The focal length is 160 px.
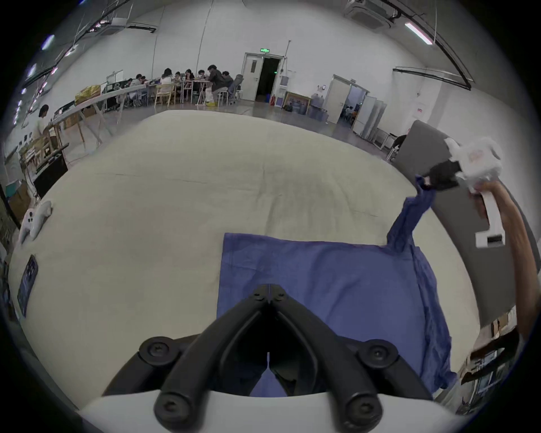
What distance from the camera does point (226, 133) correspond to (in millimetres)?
637

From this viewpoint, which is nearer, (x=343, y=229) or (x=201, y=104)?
(x=343, y=229)

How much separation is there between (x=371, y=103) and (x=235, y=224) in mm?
7267

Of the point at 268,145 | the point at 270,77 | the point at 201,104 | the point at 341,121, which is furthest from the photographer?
the point at 341,121

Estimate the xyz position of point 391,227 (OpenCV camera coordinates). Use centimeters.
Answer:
(33.3, 2.9, 35.8)

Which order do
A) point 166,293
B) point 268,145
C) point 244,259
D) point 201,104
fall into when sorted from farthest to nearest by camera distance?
point 201,104, point 268,145, point 244,259, point 166,293

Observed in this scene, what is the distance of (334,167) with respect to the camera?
61.9 cm

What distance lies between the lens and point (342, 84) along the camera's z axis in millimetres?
4625

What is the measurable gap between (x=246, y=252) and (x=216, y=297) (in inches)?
3.58

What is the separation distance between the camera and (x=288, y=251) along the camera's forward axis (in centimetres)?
28.0

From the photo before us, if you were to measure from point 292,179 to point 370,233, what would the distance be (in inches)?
10.59

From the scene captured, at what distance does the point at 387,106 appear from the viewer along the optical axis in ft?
15.854

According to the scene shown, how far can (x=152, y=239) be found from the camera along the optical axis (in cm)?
23.1

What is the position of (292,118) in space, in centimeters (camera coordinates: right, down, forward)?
(67.2, -300.0, 426.0)

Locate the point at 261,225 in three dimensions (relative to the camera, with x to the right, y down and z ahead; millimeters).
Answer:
(-18, 16, 311)

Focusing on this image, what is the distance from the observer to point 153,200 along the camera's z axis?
0.949 ft

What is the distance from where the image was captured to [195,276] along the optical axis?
21.2cm

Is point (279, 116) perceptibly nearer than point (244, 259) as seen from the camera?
No

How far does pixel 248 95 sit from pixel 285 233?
7.209 meters

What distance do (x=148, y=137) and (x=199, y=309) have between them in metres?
0.719

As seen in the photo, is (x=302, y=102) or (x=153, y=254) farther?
(x=302, y=102)

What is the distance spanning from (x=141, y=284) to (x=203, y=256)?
114mm

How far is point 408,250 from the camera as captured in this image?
349 millimetres
